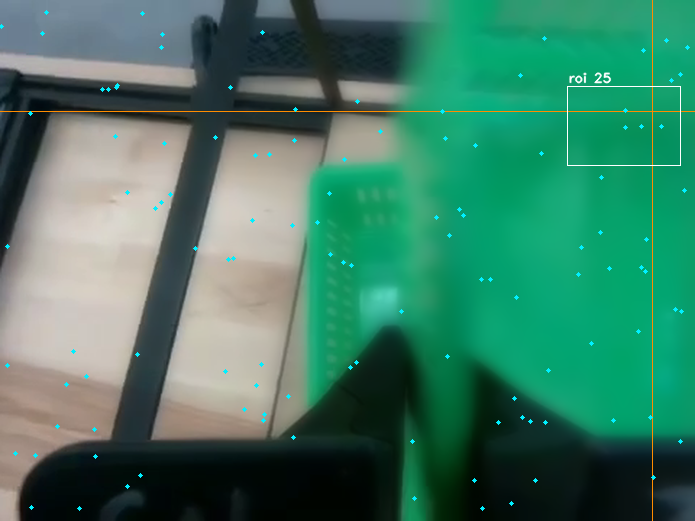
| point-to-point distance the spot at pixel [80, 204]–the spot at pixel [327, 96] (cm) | 20.8 |
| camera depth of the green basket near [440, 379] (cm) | 7.7 |
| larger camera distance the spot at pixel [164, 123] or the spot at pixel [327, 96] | spot at pixel [164, 123] |
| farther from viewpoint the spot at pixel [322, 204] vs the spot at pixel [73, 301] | spot at pixel [73, 301] |
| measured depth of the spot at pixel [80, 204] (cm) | 35.1 |
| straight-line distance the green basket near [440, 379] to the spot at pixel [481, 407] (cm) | 1.2 |
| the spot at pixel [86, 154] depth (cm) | 35.9 |
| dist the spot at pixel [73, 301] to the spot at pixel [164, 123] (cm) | 14.5 |
